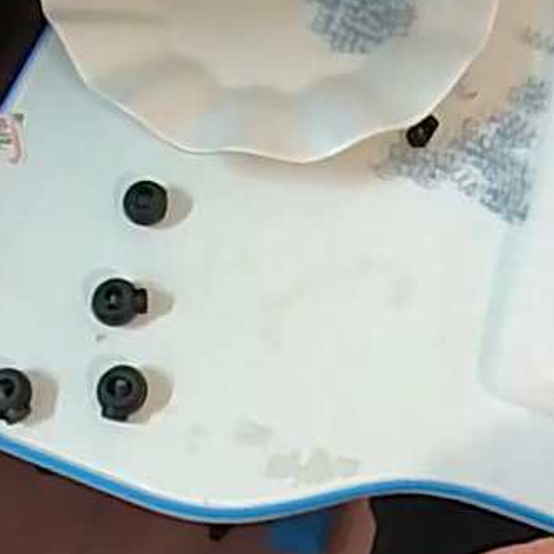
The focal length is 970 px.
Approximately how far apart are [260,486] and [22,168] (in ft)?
0.523

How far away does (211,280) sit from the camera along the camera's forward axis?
0.382 metres

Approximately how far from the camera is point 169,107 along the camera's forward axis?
1.249 feet

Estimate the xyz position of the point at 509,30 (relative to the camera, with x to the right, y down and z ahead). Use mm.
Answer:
(102, -108, 414)

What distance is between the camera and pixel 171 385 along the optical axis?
1.211 feet

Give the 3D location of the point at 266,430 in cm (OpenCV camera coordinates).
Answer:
(-0.3, 5.5, 36.2)

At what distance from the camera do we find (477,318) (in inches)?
14.73

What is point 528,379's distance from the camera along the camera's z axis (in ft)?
1.189

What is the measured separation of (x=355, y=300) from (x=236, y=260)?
0.049m

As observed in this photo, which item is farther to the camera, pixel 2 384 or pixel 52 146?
pixel 52 146

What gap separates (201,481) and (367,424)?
0.206 feet

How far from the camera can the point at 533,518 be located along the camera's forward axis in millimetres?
356

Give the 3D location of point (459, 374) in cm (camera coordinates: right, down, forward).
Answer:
(6.8, 3.6, 36.7)

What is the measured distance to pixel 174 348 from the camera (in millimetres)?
374

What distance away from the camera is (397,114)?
378 millimetres

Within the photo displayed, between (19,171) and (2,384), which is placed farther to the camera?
(19,171)

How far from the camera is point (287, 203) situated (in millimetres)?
390

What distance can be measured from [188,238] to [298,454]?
0.309 feet

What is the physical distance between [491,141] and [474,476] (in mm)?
134

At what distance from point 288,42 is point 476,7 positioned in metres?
0.080
